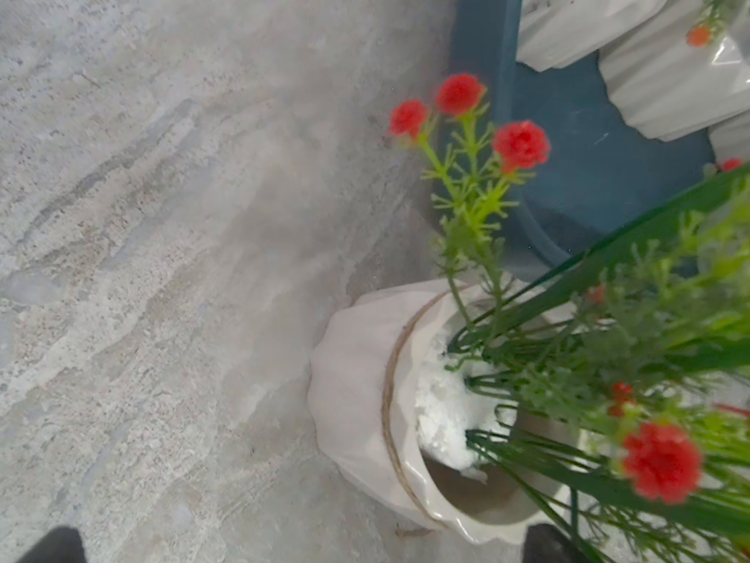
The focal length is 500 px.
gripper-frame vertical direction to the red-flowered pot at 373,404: down
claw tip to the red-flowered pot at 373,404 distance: 9cm
